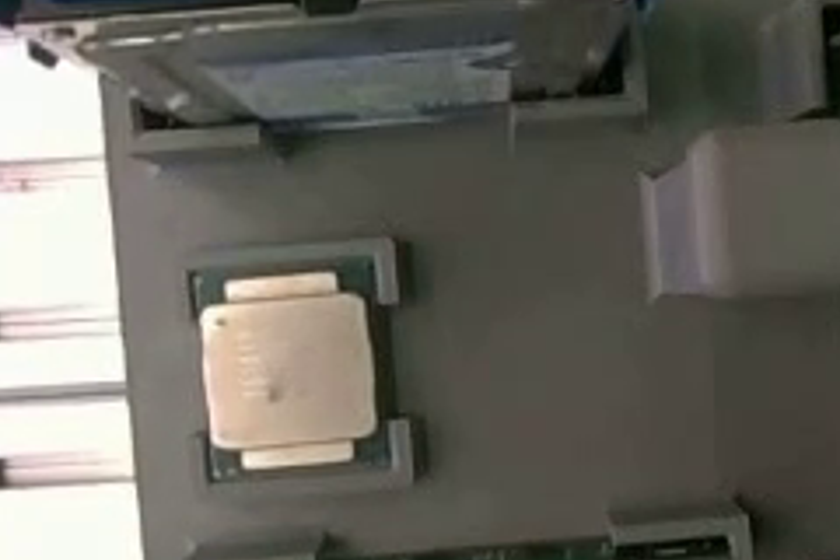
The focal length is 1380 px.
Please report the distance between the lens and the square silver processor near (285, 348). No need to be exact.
The distance between the lens and the square silver processor near (285, 348) is 35cm.

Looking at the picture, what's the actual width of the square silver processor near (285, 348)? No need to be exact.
To grasp the square silver processor near (285, 348), the gripper must open about 4cm.

